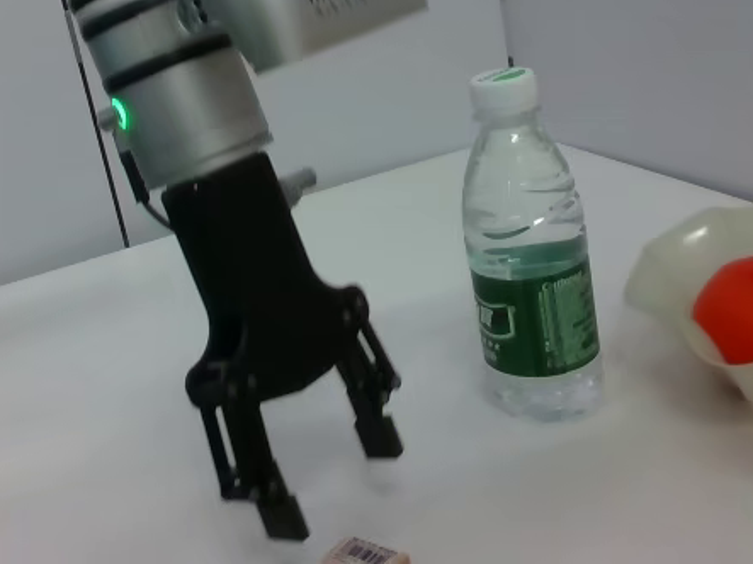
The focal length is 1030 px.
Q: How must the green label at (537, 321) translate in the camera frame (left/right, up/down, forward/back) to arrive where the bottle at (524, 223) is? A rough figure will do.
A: 1 centimeter left, then 5 centimeters up, then 1 centimeter back
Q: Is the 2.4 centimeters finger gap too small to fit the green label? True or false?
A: true
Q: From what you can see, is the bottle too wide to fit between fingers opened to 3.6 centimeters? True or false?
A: true
